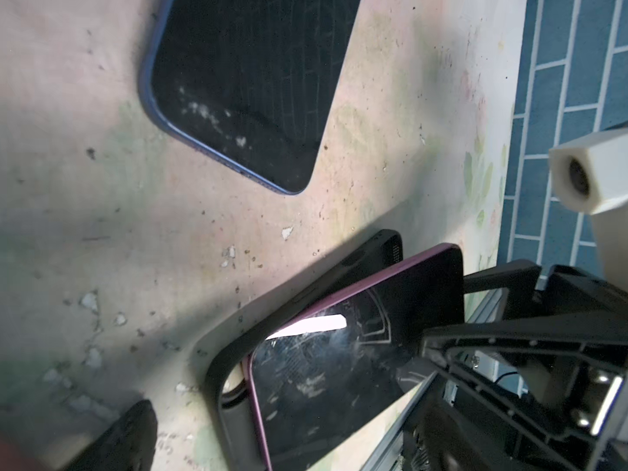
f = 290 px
> Where do I need to move, side to side and up and down, to be pointing at the phone seen at column 239, row 74?
left: 15 mm, up: 91 mm
> Would the gripper still be short of the phone seen at column 239, row 74 after advancing 30 mm in the direction it points? Write 1 for yes and 0 for no.
1
